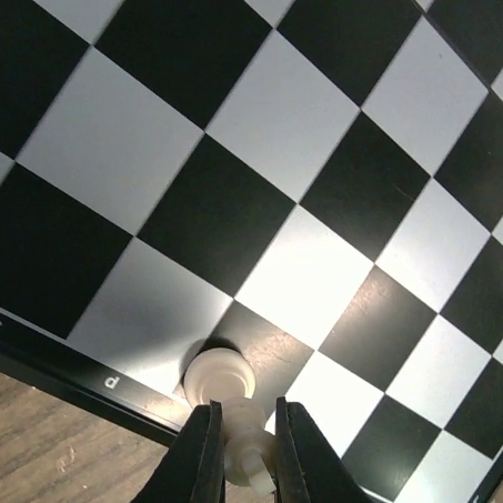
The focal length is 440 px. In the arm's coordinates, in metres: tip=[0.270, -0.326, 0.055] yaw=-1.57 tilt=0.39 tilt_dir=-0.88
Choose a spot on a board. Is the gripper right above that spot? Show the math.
Board: pixel (288, 111)
Where the gripper would land: (250, 428)
Offset right in the image ~ 0.020 m
Offset up in the image ~ 0.072 m
Image right, in the arm's axes = (cos(yaw), sin(yaw)) = (cos(-1.57), sin(-1.57)) = (0.001, -1.000)
Image up, in the arm's axes = (-sin(yaw), cos(yaw)) = (1.000, 0.001)
Move = offset right * image right + offset up * image up = 0.020 * (0.001, -1.000) + 0.072 * (1.000, 0.001) = (0.072, -0.020) m
New position = tip + move = (0.270, -0.326) + (0.072, -0.020) = (0.342, -0.346) m
Length of the move = sqrt(0.072**2 + (-0.020)**2) = 0.075 m
Lined up (within 0.02 m)? 0.075 >= 0.02, so no
